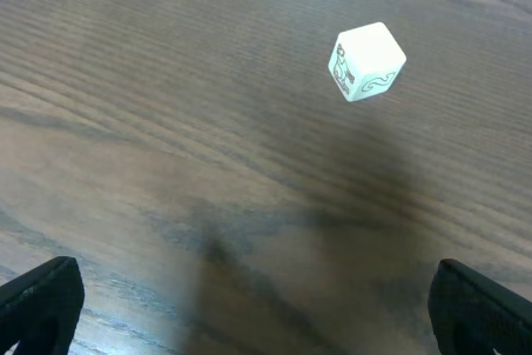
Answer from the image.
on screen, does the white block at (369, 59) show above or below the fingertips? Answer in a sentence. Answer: The white block at (369, 59) appears above the fingertips in the image.
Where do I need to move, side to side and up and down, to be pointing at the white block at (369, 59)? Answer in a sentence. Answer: The sideways and vertical offset from the gripper's axis to the white block at (369, 59) is 6.4 centimeters right and 2.2 centimeters up.
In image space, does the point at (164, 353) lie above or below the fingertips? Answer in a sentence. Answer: In the shot, the point at (164, 353) is below the fingertips.
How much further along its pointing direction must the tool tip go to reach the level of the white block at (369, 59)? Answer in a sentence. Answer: The fingertips would come level with the white block at (369, 59) after a forward move of 13.6 centimeters.
